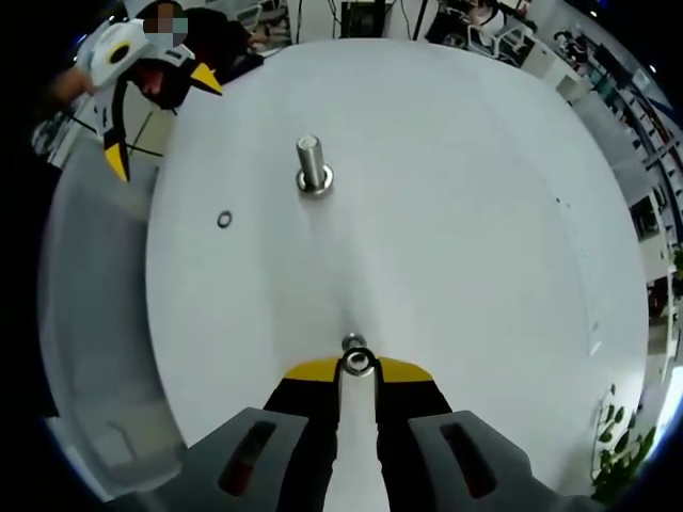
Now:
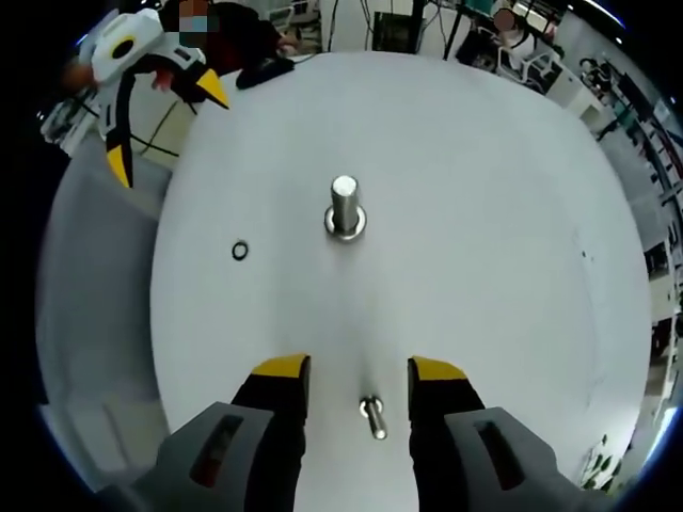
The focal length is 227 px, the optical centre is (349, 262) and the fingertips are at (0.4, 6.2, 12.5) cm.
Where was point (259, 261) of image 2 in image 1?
[242, 226]
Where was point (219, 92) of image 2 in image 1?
[212, 81]
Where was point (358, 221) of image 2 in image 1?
[326, 176]
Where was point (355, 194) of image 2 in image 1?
[319, 150]
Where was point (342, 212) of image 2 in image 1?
[309, 168]
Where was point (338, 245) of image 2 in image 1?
[311, 201]
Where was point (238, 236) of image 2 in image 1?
[222, 207]
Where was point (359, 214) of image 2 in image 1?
[326, 170]
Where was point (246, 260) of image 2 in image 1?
[230, 227]
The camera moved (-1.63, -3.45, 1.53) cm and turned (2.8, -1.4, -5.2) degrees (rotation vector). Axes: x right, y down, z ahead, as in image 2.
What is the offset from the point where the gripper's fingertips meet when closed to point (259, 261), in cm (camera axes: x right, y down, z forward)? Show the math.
Same point in image 1: (242, 226)
Lens distortion: too large to triangulate
Estimated depth ≈ 19.5 cm
Right of the camera ≈ -8.2 cm
Down from the camera ≈ 0.0 cm
From the fingertips = (right, down, depth) - fingertips = (-8.2, 0.0, 19.5) - (0.4, 6.2, 12.5) = (-8.6, -6.2, 7.0) cm
Between the fingers? no
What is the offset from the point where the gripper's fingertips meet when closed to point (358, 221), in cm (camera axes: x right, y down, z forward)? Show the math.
Same point in image 1: (326, 176)
Lens distortion: too large to triangulate
Estimated depth ≈ 18.8 cm
Right of the camera = (x - centre x) · depth / focal length = (358 - 349) · 18.8 / 227 = 0.7 cm
Down from the camera = (y - centre y) · depth / focal length = (221 - 262) · 18.8 / 227 = -3.4 cm
From the fingertips = (right, down, depth) - fingertips = (0.7, -3.4, 18.8) - (0.4, 6.2, 12.5) = (0.3, -9.6, 6.3) cm
Between the fingers? no
